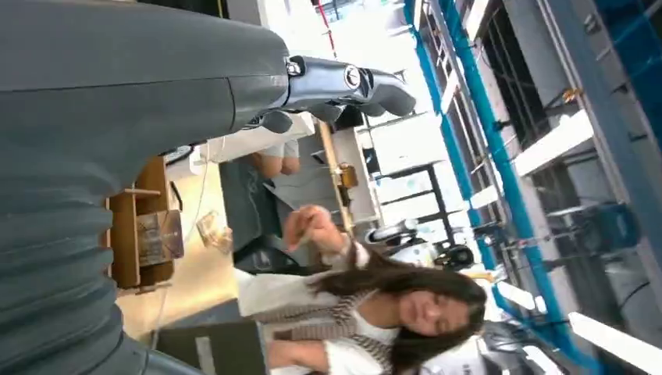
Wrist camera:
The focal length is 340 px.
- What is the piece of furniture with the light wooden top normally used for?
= It is normally used as a flat surface on which to place items or carry out work.
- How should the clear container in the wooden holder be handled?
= Gently, without squeezing its sides.
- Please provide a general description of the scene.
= The image, which appears rotated sideways, shows a busy indoor workspace with a long-haired person in a light top and a patterned vest beside a light wooden table. A dark robotic hand and arm fill much of the left and upper part of the view. Blue pipes or beams and bright lights are visible overhead, and another person is partly visible in the background.
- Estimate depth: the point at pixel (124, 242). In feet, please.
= 1.1
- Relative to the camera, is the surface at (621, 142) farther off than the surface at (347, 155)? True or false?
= false
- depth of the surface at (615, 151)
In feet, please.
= 7.1
